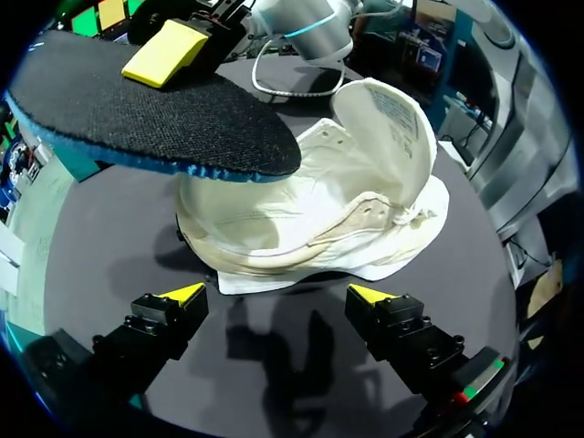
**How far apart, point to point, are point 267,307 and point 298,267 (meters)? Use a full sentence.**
Point 298,267 lies at a distance from point 267,307 of about 0.075 m.

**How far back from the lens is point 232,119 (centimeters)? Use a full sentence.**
Point 232,119 appears at a camera distance of 7.1 cm.

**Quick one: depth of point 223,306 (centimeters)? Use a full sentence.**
From where the picture was taken, point 223,306 is about 17.0 cm away.

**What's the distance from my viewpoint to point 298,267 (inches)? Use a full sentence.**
The camera sees point 298,267 at a depth of 4.8 in.

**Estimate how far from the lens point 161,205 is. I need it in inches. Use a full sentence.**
Point 161,205 appears at a camera distance of 9.1 in.

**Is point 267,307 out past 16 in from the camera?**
No

